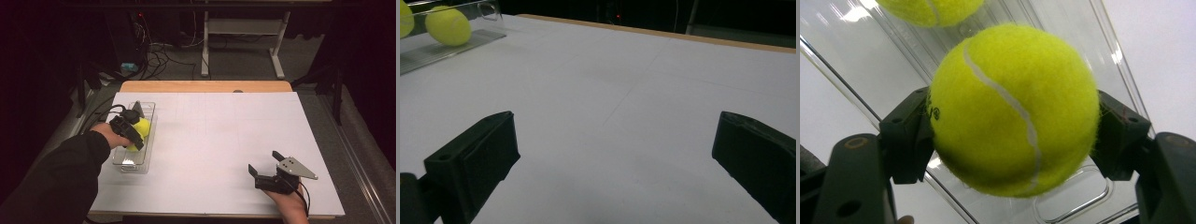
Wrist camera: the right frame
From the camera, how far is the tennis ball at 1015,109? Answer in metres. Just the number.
0.068

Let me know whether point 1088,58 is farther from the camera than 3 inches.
yes

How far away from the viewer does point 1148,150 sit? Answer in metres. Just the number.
0.073

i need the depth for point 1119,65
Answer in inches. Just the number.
6.0

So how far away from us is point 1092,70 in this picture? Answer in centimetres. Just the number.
15.3

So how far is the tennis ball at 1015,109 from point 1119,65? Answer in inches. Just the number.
5.0

